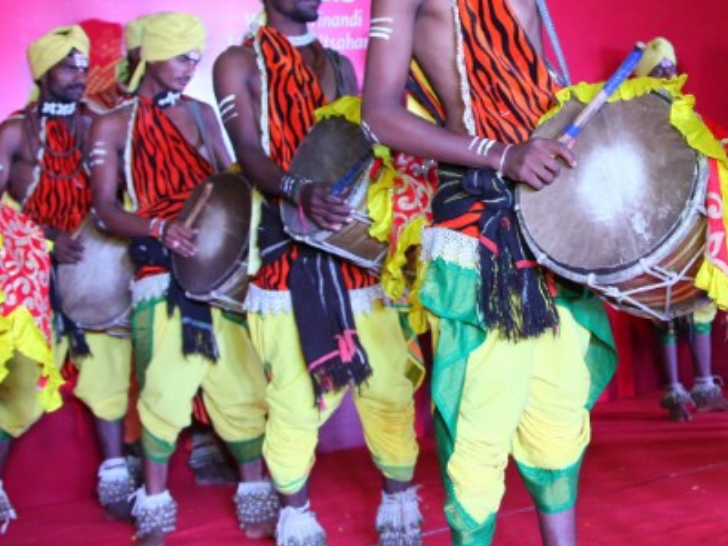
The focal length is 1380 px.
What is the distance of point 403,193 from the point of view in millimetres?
4144

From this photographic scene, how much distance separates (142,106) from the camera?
574 cm

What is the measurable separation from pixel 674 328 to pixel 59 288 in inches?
147

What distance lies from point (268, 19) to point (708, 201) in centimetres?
233

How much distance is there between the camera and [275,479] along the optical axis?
4768 millimetres

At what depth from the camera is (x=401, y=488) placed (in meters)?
4.89

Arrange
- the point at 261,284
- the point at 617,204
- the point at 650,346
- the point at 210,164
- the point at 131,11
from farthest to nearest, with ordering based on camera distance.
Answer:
the point at 650,346
the point at 131,11
the point at 210,164
the point at 261,284
the point at 617,204

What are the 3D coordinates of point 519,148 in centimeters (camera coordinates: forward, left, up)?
(336, -38, 31)

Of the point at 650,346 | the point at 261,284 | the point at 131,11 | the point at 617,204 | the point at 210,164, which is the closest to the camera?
the point at 617,204

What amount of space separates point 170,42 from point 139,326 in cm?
115

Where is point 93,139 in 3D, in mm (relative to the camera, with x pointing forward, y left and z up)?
(5712, 1072, 542)

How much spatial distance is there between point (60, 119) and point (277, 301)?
6.53 feet

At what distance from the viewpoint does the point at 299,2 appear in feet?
16.4

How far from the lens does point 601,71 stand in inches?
332

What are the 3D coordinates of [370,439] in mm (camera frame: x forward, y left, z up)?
(4896, -29, -575)

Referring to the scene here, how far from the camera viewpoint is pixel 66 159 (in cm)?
625

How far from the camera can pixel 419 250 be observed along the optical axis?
4.01 m

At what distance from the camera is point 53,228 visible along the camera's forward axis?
620 centimetres

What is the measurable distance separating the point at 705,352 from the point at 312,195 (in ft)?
13.2

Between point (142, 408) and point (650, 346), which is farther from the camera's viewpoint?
point (650, 346)

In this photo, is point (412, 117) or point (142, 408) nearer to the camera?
point (412, 117)

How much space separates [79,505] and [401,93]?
3.65 meters
